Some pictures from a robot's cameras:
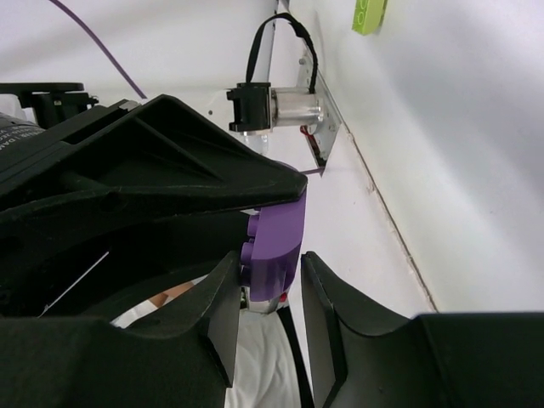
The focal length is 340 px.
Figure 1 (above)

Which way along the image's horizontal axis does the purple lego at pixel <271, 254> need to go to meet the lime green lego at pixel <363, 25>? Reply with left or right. Right.
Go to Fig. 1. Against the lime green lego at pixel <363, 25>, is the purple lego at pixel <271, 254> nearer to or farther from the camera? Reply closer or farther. Closer.
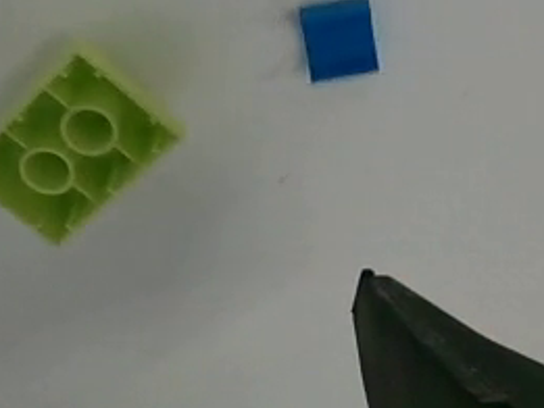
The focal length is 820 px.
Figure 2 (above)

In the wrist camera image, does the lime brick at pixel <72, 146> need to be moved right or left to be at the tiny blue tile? Right.
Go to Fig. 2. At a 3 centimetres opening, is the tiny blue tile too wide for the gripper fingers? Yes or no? No.
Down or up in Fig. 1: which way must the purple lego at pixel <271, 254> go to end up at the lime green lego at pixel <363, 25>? Up.
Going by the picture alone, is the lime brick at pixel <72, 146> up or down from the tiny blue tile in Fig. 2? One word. Down.
